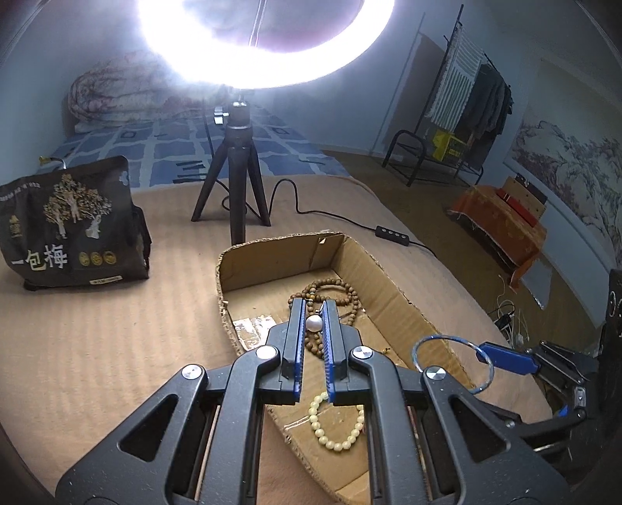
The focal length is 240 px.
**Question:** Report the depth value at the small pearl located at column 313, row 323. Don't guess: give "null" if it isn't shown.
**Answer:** roughly 11.6 centimeters

